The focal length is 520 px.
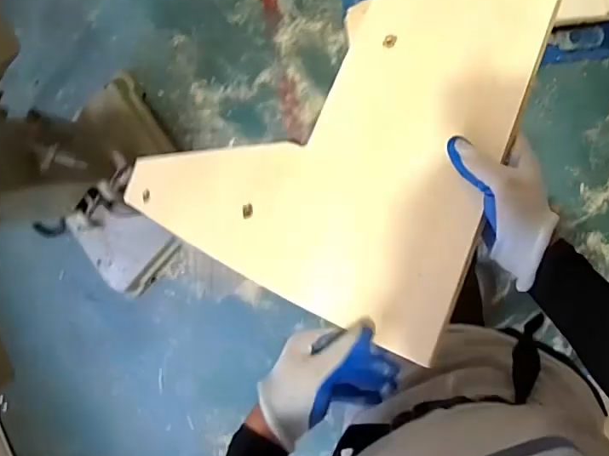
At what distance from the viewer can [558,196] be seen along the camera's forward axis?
4.089 feet

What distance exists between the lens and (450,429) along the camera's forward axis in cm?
42.7

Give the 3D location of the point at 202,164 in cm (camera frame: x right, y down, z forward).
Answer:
(-13.6, -7.9, 67.2)

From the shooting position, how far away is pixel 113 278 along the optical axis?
1574mm

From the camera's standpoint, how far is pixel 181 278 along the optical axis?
1545 mm

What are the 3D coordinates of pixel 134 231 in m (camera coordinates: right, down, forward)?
(-0.490, 0.018, 1.427)

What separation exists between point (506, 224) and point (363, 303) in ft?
0.523

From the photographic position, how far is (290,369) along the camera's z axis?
0.482 m

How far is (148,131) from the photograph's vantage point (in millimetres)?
1448

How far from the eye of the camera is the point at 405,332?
0.465 meters

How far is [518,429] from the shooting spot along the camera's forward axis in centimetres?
38.8

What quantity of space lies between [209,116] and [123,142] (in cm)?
26.2

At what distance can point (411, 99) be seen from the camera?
1.657 feet

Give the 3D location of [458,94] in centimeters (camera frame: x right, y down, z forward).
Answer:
(14.5, -12.8, 47.3)
